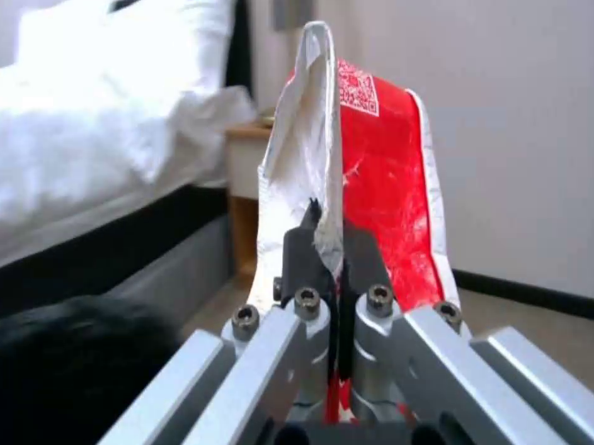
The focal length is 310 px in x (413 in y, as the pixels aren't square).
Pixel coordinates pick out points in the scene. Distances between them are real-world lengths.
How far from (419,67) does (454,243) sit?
45.6cm

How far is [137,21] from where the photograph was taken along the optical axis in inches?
45.24

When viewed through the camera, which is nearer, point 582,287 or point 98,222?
point 98,222

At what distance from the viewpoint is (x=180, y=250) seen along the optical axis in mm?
960

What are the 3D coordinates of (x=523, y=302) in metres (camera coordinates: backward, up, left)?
(-0.978, -0.193, -0.725)

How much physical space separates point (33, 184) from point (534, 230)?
1.280 metres

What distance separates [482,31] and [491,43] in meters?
0.034

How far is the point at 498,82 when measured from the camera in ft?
2.897

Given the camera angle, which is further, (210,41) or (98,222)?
(210,41)

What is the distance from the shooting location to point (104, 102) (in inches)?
28.38

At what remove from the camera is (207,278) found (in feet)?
3.451

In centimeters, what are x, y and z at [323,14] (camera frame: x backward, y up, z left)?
(-109.2, 56.0, -9.5)

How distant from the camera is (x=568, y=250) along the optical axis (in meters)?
0.897

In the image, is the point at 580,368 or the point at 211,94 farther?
the point at 211,94

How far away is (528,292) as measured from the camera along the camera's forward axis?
966mm

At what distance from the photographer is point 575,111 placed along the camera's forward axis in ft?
2.685

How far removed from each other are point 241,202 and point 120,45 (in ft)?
2.147

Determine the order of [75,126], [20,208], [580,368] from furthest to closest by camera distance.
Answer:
[580,368] → [75,126] → [20,208]

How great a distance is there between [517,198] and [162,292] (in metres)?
1.081

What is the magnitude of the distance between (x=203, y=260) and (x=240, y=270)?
137 mm

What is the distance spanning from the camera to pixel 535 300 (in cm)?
96.0

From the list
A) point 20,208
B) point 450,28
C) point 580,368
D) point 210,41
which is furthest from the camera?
point 210,41

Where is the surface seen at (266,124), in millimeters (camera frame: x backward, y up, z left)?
(-941, 227, 93)
